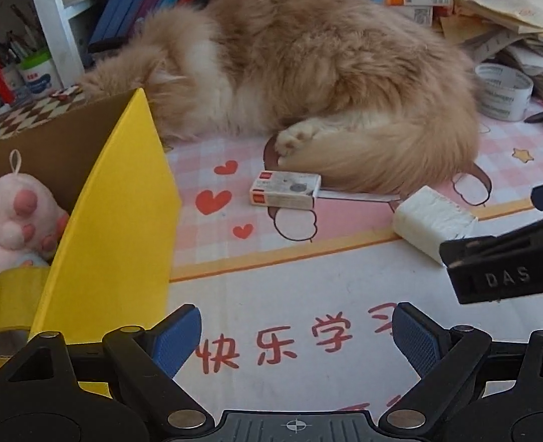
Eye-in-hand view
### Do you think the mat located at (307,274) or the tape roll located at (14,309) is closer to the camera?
The tape roll.

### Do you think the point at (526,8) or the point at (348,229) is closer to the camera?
The point at (348,229).

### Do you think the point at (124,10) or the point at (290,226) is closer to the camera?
The point at (290,226).

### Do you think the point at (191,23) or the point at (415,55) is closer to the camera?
The point at (415,55).

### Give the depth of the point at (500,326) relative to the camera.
About 20.4 cm.

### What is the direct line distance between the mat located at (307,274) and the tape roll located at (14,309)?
About 19.2 cm.

